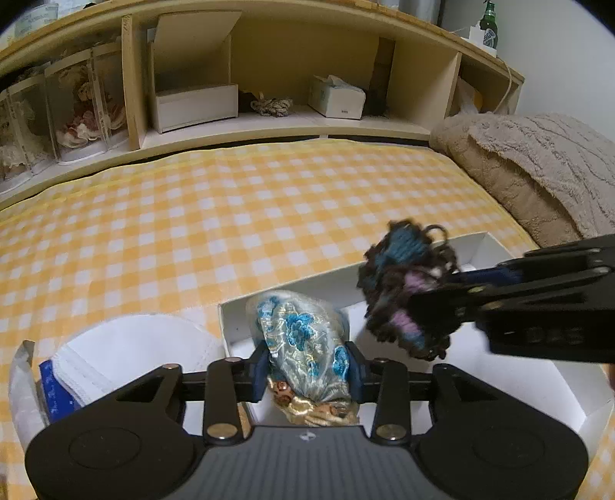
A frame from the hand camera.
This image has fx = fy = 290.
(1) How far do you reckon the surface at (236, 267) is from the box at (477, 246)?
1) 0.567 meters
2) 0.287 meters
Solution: 2
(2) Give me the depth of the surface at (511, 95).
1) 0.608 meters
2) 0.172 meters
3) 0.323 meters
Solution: 1
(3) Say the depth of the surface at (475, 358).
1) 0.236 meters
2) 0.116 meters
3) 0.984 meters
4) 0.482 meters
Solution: 1
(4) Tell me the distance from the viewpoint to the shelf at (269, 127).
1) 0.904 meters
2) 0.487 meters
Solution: 2
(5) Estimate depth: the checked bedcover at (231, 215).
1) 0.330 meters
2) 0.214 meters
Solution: 1
